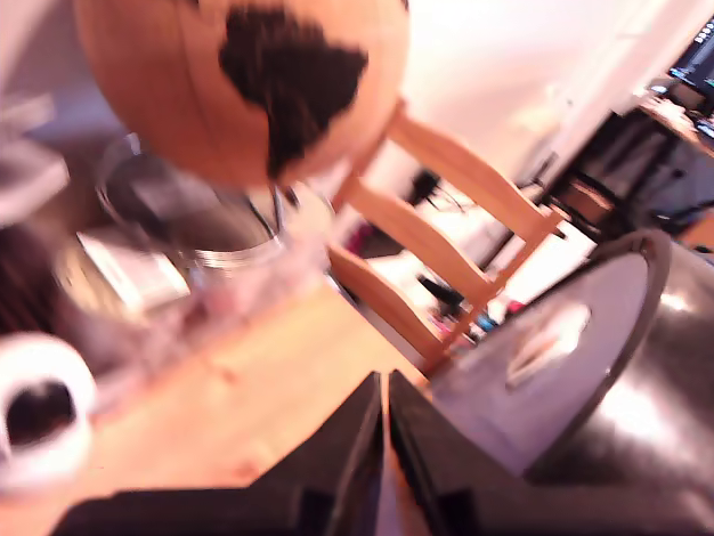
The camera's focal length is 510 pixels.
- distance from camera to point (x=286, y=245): 20.8 inches
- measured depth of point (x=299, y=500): 2.2 inches
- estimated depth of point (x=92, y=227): 17.2 inches
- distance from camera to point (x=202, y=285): 17.7 inches
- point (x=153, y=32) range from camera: 12.9 inches
